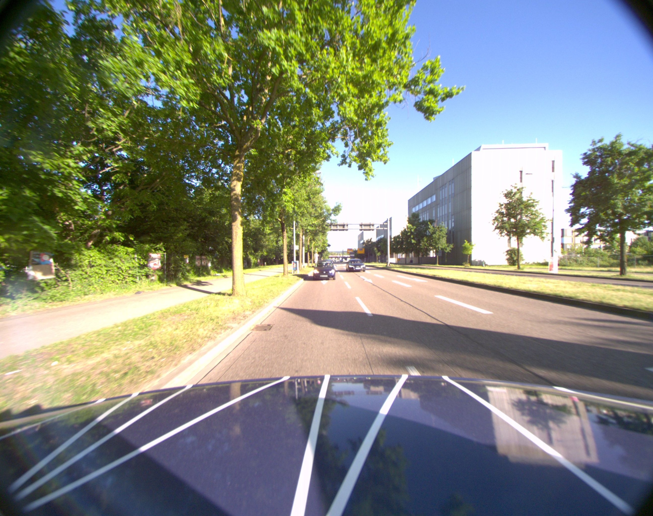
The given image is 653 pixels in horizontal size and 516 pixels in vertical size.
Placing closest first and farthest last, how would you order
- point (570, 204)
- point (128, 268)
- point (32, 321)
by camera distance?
point (32, 321), point (128, 268), point (570, 204)

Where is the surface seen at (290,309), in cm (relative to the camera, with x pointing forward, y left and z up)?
(778, 126, -167)

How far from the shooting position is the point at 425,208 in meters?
70.6

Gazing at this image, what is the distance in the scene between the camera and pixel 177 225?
1412cm

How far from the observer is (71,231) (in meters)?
9.80

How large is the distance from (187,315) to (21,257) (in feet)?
15.9

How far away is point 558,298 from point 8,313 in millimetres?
15741

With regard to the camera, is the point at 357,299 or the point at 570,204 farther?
the point at 570,204

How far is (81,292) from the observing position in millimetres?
7884

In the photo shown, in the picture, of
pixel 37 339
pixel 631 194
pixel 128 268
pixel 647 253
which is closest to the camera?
pixel 37 339

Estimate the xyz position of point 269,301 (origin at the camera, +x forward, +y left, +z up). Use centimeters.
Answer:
(841, 214, -149)

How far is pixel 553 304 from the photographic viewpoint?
7.27 meters

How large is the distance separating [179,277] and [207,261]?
673 centimetres

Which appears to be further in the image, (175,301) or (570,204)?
(570,204)

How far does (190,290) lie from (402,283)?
12002 mm

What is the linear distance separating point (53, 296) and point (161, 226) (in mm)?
9767

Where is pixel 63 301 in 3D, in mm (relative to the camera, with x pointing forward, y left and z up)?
(7135, 8220, -1276)

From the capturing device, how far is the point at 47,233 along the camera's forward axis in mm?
5965

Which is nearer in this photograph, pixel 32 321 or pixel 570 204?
pixel 32 321

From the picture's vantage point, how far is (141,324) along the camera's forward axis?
18.4 feet

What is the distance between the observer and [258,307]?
287 inches

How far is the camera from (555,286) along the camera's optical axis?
10.1 metres

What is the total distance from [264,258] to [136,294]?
4662 centimetres
